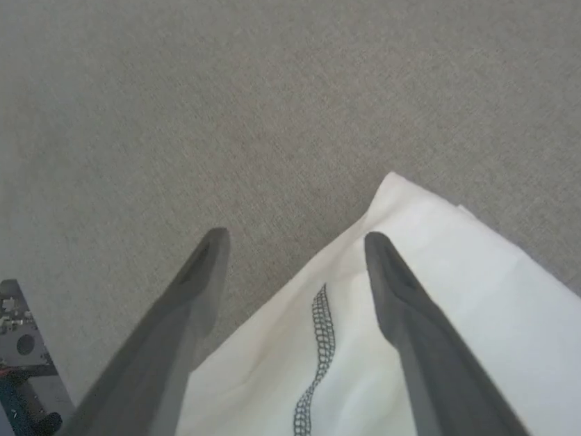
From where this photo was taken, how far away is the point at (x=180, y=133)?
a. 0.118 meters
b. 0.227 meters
b
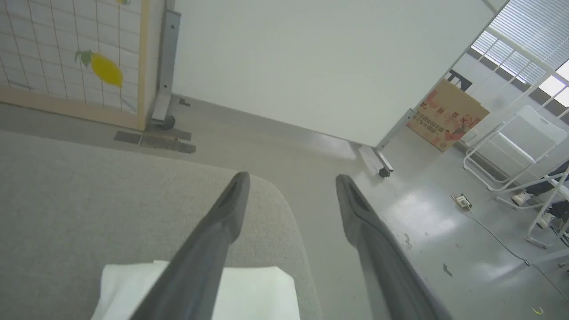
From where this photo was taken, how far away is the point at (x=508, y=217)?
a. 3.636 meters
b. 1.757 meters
b
